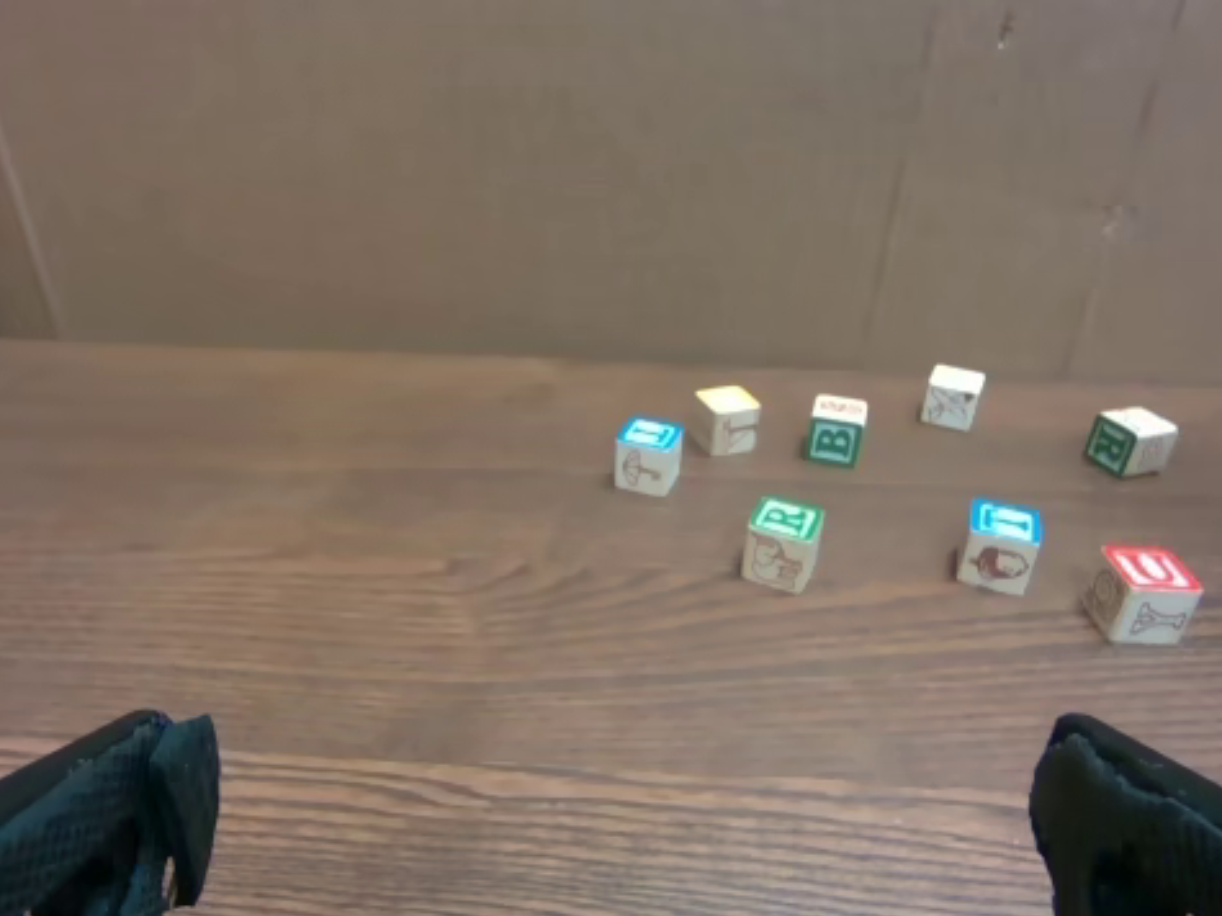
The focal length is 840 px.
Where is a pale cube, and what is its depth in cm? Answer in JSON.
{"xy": [1143, 593], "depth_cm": 34.6}
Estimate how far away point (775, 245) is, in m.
0.590
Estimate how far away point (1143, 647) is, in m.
0.358
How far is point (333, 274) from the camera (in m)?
0.646
